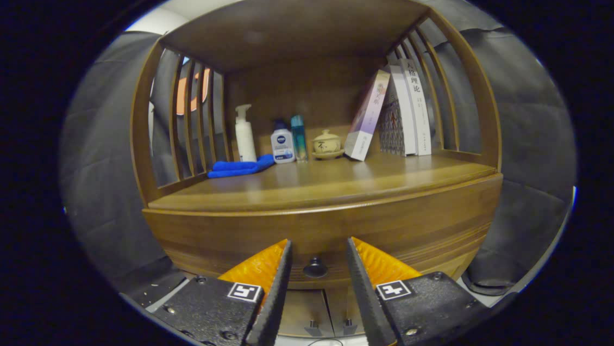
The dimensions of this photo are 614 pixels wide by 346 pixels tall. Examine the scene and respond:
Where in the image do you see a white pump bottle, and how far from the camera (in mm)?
[244,133], 433 mm

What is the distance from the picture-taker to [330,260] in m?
0.156

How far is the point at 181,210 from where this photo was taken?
16.9cm

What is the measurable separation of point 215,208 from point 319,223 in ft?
0.365

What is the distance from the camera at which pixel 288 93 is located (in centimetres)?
46.5

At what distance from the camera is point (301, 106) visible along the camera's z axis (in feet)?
1.554

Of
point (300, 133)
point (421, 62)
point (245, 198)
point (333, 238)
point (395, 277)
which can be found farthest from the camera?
point (300, 133)

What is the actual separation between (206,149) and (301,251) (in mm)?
394

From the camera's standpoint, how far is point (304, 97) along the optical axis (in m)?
0.465

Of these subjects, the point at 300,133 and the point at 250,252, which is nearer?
the point at 250,252

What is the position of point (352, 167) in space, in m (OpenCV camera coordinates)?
(0.076, -0.010, 0.289)

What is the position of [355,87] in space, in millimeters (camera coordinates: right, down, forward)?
(137, -289, 442)

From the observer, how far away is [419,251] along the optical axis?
150mm

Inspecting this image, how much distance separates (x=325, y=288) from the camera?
0.532 ft

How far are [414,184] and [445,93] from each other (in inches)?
9.82

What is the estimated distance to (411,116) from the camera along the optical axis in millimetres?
308

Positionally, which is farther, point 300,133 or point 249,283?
point 300,133

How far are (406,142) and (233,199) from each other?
343 mm

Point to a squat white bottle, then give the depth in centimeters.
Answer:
(282,144), 46.9 centimeters
